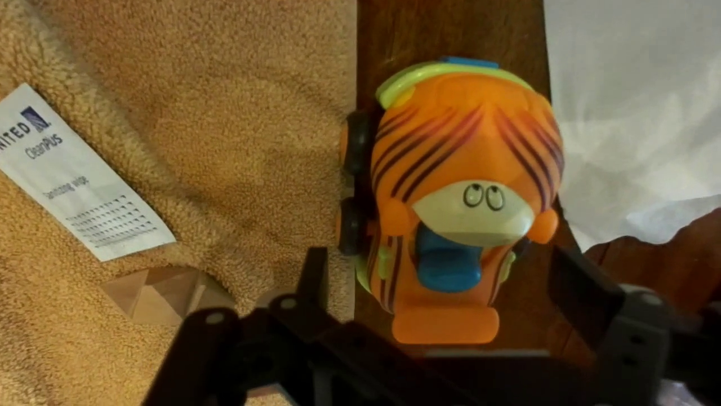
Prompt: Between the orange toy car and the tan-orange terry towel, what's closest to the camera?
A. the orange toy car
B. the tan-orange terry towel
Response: A

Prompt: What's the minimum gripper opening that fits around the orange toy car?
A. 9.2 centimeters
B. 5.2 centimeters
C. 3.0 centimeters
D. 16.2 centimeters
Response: A

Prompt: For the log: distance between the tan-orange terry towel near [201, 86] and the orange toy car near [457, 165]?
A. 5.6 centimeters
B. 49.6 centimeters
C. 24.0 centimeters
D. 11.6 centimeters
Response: D

